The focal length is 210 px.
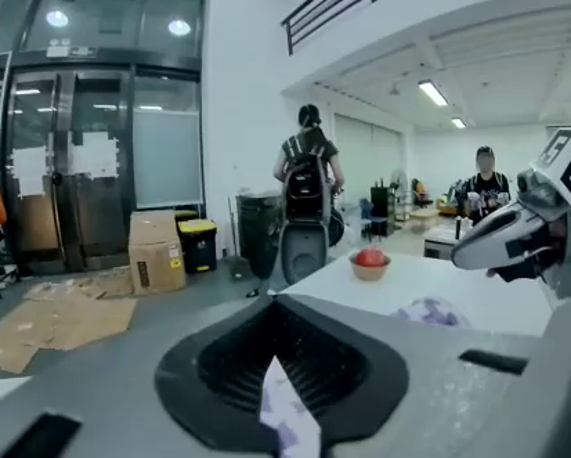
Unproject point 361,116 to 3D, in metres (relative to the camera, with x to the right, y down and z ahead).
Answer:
(1.827, -2.557, 4.318)

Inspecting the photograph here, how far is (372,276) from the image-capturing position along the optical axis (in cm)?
55.0

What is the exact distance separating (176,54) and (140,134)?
1282 millimetres

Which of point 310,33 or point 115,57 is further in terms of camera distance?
point 310,33

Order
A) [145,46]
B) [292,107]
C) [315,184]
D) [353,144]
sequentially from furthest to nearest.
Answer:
[353,144], [292,107], [145,46], [315,184]

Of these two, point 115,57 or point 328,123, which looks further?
point 328,123

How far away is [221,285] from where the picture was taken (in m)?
2.13

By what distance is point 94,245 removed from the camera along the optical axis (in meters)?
2.13

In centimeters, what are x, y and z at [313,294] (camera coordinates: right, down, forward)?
(6.8, 16.1, 51.8)

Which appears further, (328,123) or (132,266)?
(328,123)

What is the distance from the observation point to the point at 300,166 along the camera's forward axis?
1.38 metres

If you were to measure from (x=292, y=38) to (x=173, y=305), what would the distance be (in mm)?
4117

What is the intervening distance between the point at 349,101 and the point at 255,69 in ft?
7.79

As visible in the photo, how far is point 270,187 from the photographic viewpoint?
3.14 m

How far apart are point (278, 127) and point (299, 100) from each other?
28.42 inches

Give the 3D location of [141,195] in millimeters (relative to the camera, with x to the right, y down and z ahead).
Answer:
(-1891, -383, 2379)

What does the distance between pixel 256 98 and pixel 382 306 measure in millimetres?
3159

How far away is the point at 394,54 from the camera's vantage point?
208.6 cm

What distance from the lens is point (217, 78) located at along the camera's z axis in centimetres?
232.3

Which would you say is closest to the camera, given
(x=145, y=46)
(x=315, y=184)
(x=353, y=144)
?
(x=315, y=184)

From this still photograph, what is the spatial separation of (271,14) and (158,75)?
2242 mm

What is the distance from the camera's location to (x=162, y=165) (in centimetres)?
245.5

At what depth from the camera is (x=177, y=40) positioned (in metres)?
2.08
